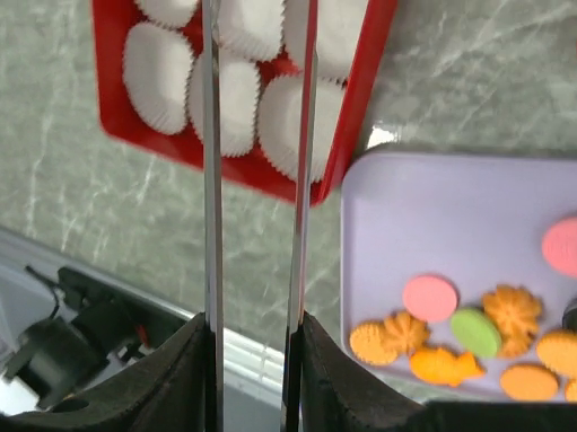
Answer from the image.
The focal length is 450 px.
### If the golden cookie seen at (571, 354) swapped spots with whatever lies at the centre of the frame, would the golden cookie seen at (571, 354) head left or right?
left

### If the gripper moved sideways into the small orange cookie seen at (526, 380), which side of the gripper, right or left, would lead into the contact, as the camera sees it?
right

